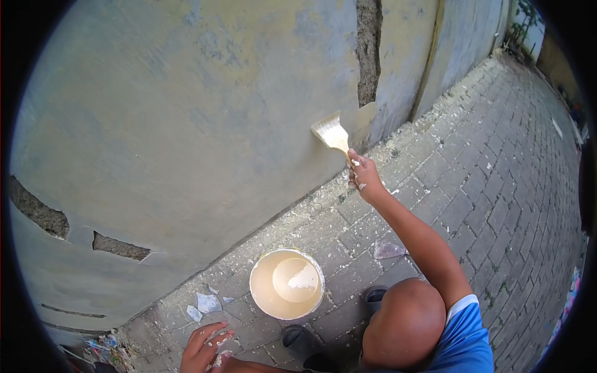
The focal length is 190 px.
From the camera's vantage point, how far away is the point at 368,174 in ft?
1.394

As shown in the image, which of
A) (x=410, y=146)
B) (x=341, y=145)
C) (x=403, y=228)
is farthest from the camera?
(x=410, y=146)

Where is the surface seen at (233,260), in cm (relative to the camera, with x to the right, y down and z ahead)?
(-25.8, 27.7, 65.5)

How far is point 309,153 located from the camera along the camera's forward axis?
0.510m

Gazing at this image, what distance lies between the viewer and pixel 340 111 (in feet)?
1.457

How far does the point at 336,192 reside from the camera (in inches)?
28.17

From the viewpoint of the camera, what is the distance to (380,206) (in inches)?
15.65

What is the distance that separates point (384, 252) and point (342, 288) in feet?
0.619

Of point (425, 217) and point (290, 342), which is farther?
point (425, 217)

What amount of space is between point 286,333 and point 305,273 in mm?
232

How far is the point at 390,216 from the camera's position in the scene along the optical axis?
381 millimetres

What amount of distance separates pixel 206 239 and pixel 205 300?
1.082 feet

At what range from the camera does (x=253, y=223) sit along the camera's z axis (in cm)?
62.0

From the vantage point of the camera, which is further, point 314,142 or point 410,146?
point 410,146

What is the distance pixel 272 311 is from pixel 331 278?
231 mm

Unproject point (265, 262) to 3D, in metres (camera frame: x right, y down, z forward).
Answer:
(-0.155, 0.322, 0.760)

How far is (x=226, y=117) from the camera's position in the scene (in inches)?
11.04

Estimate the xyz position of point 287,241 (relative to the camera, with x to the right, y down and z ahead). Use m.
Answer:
(-0.054, 0.198, 0.674)

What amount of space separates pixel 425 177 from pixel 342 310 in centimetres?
60.4

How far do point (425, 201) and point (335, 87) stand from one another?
0.559 meters

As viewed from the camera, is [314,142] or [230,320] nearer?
[314,142]

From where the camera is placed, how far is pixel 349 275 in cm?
59.1

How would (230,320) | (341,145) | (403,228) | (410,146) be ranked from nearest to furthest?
(403,228)
(341,145)
(230,320)
(410,146)
